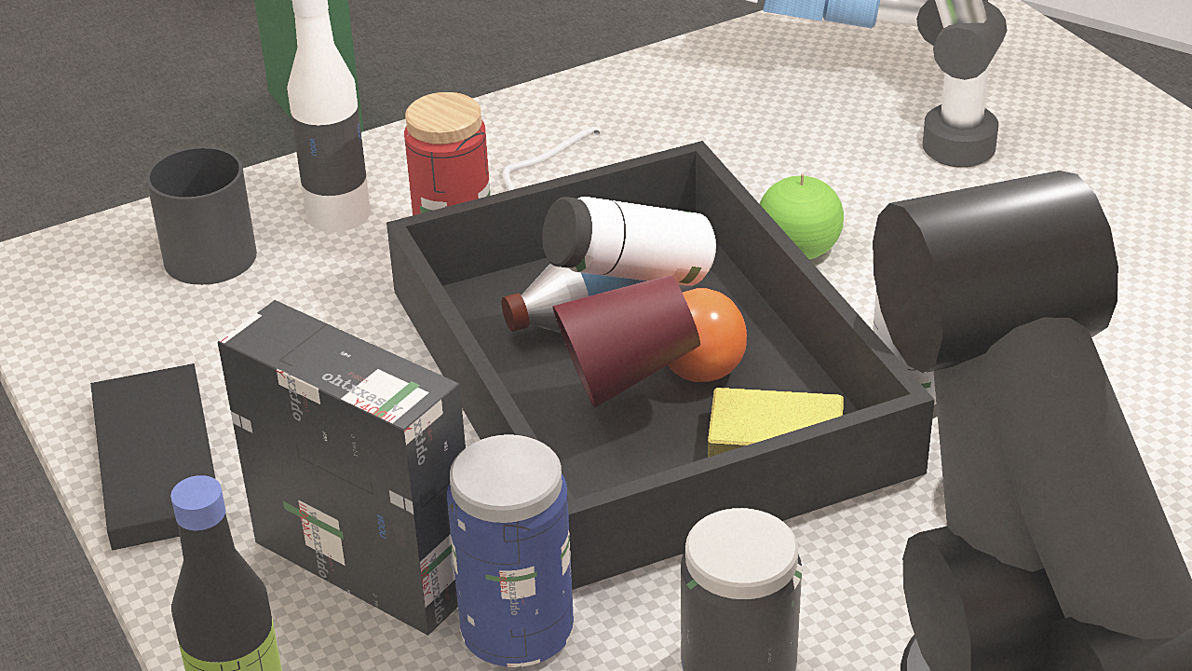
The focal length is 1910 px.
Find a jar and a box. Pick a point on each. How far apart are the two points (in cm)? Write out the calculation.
Jar: at (445, 151), depth ~ 162.3 cm
Box: at (148, 450), depth ~ 149.4 cm
Gap in the image plane ~ 33.1 cm
Depth gap = 162.3 - 149.4 = 12.9 cm
Straight-line distance = sqrt(gap in the image plane**2 + depth gap**2) = sqrt(33.1**2 + 12.9**2) = 35.5 cm
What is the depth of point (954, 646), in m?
1.19
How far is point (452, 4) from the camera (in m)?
3.70
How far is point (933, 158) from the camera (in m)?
1.82
